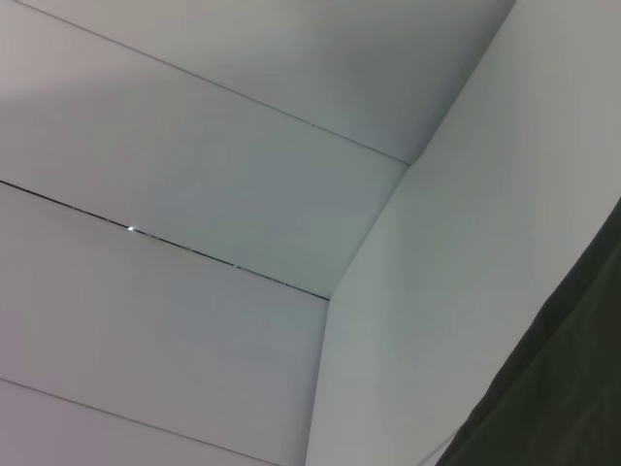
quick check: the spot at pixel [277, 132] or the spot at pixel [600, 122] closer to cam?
the spot at pixel [600, 122]
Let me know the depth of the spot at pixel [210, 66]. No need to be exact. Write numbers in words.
ninety-eight centimetres
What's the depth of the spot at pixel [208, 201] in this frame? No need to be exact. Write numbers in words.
one hundred sixteen centimetres
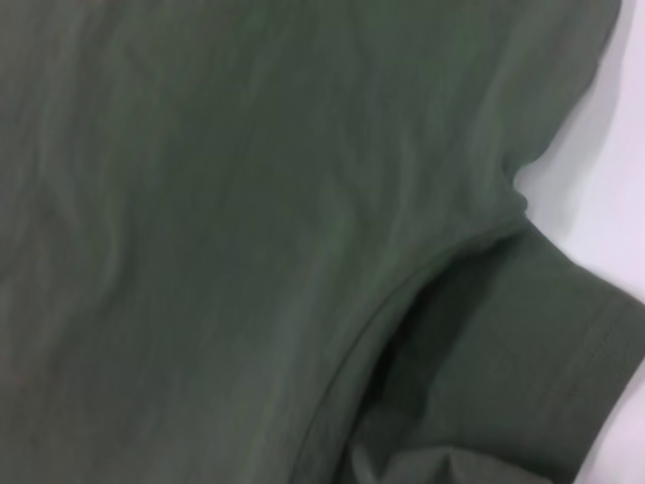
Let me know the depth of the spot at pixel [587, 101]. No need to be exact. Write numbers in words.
twenty-five centimetres
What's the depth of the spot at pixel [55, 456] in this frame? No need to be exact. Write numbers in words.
twenty-five centimetres
